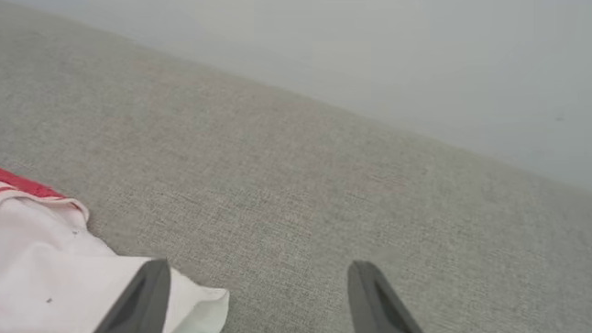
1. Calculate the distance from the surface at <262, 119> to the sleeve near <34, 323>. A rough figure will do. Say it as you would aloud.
two hundred four millimetres
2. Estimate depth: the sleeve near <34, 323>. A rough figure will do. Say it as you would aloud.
one hundred fifty-seven millimetres
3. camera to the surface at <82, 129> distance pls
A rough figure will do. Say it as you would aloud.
two hundred seventy-nine millimetres
